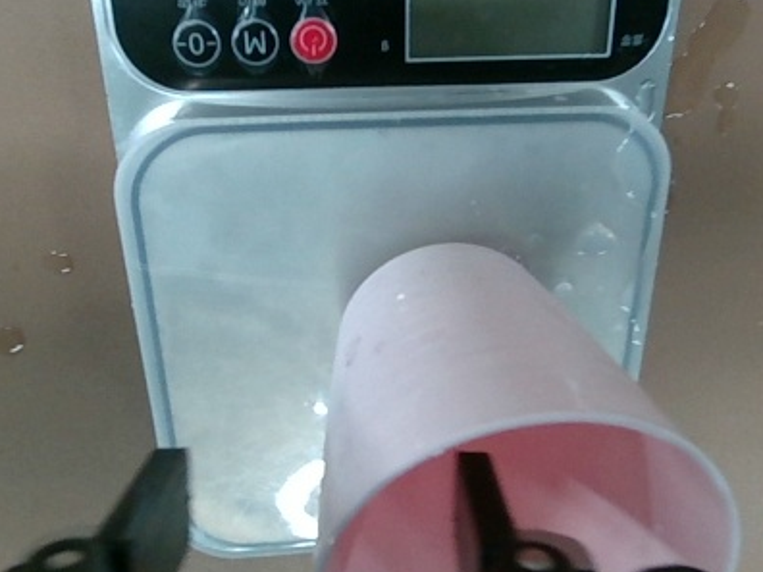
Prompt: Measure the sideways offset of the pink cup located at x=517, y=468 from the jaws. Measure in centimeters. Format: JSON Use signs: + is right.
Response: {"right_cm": 4.7}

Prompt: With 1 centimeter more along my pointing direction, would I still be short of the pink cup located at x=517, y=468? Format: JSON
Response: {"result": true}

